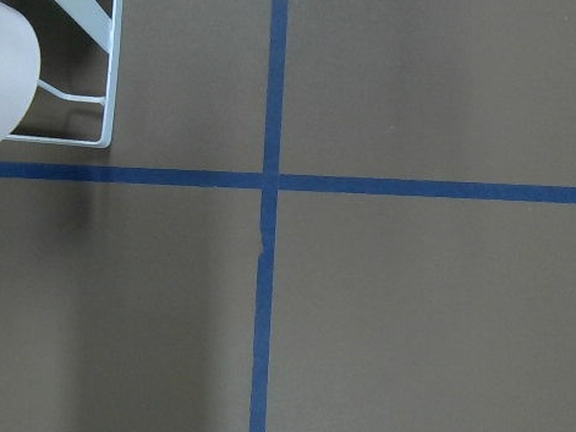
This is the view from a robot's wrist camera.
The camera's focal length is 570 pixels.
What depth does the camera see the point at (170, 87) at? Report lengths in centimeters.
34.6 centimeters
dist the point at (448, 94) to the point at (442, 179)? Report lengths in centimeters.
5.1 centimeters
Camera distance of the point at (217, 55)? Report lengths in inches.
13.7 inches
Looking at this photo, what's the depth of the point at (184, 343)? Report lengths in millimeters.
344 millimeters
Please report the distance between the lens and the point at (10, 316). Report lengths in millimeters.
344 millimeters
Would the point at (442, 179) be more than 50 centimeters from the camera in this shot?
no
